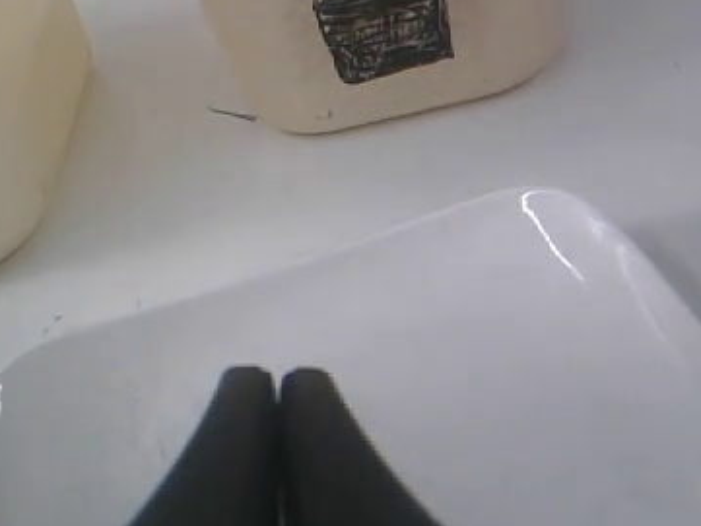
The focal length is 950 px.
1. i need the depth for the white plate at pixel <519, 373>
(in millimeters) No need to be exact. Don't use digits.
two hundred ninety-eight millimetres
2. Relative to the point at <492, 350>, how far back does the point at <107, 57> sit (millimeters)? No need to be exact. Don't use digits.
two hundred thirty-eight millimetres
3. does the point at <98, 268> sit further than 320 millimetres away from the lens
yes
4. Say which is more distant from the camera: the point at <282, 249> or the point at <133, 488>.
the point at <282, 249>
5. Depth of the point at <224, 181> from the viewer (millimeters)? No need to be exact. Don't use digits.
four hundred seventeen millimetres
